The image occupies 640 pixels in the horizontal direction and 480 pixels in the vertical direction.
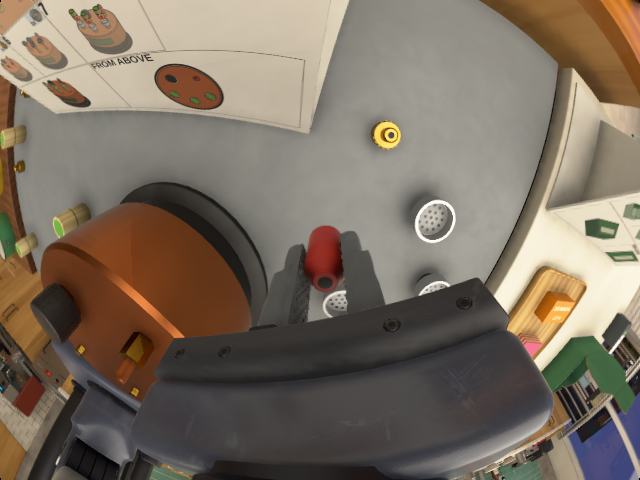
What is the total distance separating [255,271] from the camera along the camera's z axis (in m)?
0.27

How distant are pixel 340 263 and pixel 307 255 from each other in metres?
0.02

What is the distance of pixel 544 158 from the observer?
0.20 meters

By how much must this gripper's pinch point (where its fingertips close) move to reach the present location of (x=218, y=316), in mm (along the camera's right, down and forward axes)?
(-85, 54, 18)

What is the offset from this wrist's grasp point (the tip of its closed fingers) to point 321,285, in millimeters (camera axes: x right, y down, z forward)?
(-3, 17, -31)

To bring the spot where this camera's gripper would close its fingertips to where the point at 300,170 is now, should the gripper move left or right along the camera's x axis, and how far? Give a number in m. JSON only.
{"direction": "left", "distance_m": 0.023}

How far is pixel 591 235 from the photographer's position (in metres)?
0.20

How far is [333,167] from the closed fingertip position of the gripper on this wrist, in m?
0.11

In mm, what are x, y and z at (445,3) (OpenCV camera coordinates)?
(132, -249, 138)

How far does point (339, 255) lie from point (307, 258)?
0.02m

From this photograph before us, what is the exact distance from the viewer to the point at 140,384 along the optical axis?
0.17 meters

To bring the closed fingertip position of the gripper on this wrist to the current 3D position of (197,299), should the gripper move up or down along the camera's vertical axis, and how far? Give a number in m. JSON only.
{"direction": "down", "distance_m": 0.037}

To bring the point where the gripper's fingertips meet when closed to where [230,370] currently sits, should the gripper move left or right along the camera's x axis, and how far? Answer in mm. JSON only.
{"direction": "left", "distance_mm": 29}

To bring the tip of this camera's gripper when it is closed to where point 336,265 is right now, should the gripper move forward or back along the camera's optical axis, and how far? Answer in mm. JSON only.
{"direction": "back", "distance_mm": 28}

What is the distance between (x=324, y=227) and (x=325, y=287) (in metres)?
0.05

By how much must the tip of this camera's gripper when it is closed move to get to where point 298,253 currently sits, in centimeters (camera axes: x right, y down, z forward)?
(-1.6, 0.1, -1.4)

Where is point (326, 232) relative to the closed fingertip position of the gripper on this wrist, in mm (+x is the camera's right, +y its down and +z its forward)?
(1, -12, -2)

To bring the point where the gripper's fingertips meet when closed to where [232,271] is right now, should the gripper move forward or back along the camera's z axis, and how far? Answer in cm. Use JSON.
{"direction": "forward", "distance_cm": 6.1}

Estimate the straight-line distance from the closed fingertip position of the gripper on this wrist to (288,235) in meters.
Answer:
0.11

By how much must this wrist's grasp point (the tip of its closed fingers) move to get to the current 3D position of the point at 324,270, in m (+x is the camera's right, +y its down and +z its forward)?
(-0.001, 0.008, -0.033)
